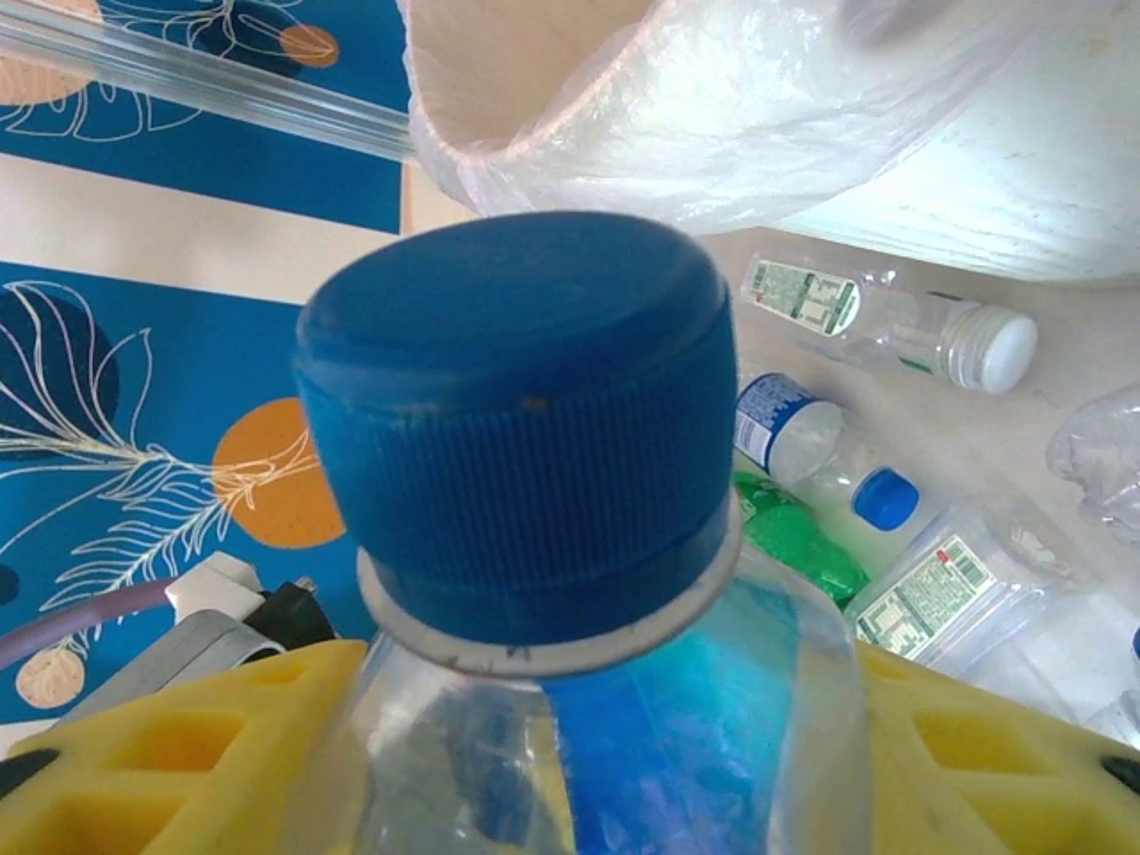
<question>Between the green bottle at (781, 529) and the blue cap at (517, 382), what's closest to the camera?
A: the green bottle
B: the blue cap</question>
<answer>B</answer>
<question>width check, the blue cap at (517, 382) vs 0.7 inches: is it wider
A: Yes
B: No</question>
<answer>A</answer>
<question>how far is it the green bottle at (781, 529) to the blue cap at (517, 382)
A: 15 inches
B: 31 inches</question>
<answer>A</answer>
